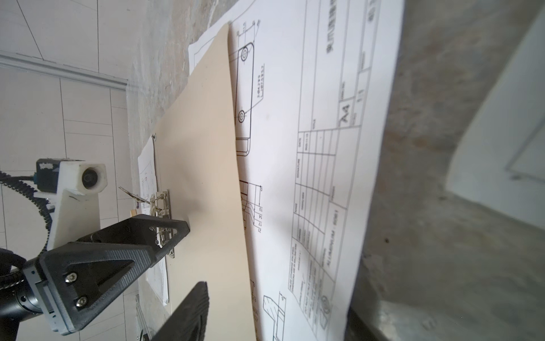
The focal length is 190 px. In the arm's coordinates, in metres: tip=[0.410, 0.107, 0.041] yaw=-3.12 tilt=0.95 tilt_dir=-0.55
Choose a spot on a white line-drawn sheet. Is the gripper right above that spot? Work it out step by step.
White line-drawn sheet: at (315, 51)
Spot straight below the gripper: (296, 273)
Gap right in the image ≈ 0.017 m
Gap up in the image ≈ 0.110 m
Image right, in the arm's axes = (cos(yaw), sin(yaw)) = (cos(-3.12), sin(-3.12)) = (-1.000, -0.022)
Image up, in the arm's axes = (-sin(yaw), cos(yaw)) = (0.022, -1.000)
Move = gap right * image right + gap up * image up = 0.017 * (-1.000, -0.022) + 0.110 * (0.022, -1.000) = (-0.015, -0.110) m
Target = tip + move = (0.410, 0.107) + (-0.015, -0.110) = (0.395, -0.003) m
Length of the move = sqrt((-0.015)^2 + (-0.110)^2) = 0.111 m
Lined up (within 0.02 m)? 0.111 >= 0.02, so no
